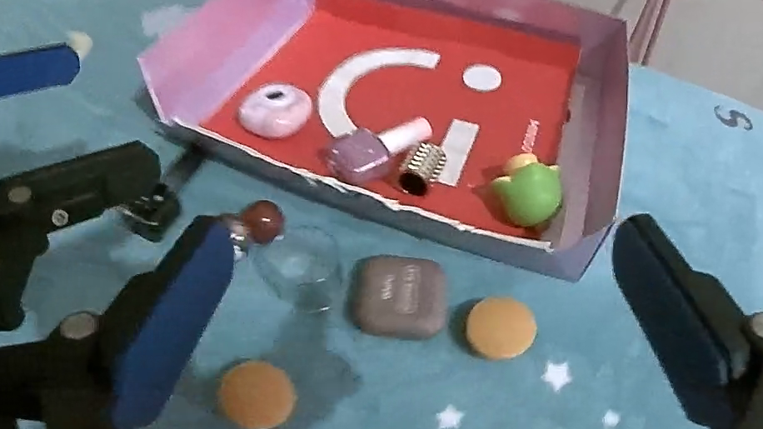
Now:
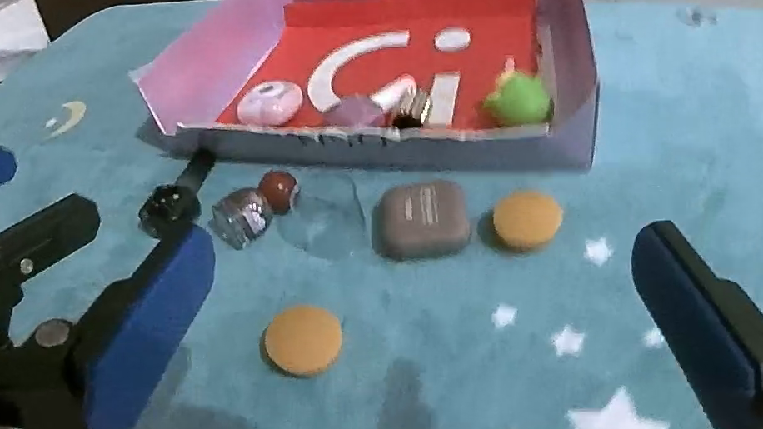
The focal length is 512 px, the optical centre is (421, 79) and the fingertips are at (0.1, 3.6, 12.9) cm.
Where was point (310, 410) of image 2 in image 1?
out of view
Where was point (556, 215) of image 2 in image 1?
[529, 332]
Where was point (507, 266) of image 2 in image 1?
[467, 367]
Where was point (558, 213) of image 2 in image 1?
[532, 331]
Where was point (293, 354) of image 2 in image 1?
[241, 405]
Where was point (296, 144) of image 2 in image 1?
[291, 176]
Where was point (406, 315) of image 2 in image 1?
[357, 393]
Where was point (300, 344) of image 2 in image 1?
[250, 397]
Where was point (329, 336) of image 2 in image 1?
[279, 397]
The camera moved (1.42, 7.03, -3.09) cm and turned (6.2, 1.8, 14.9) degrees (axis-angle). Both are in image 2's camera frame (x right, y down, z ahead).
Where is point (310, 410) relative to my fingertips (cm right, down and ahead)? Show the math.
Match in image 1: out of view, so can't triangulate
Depth by eye ≈ 19.6 cm
Right of the camera ≈ -5.1 cm
Down from the camera ≈ 15.3 cm
From the fingertips = (right, down, depth) - fingertips = (-5.1, 15.3, 19.6) - (0.1, 3.6, 12.9) = (-5.2, 11.7, 6.7) cm
Would closing now pinch that exact spot? no
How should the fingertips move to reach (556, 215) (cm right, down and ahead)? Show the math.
Match in image 1: (529, 332)
Lens distortion: too large to triangulate
Depth by eye ≈ 26.4 cm
Right of the camera ≈ 7.3 cm
Down from the camera ≈ 7.4 cm
From the fingertips = (right, down, depth) - fingertips = (7.3, 7.4, 26.4) - (0.1, 3.6, 12.9) = (7.2, 3.8, 13.5) cm
Would closing now pinch that exact spot? no
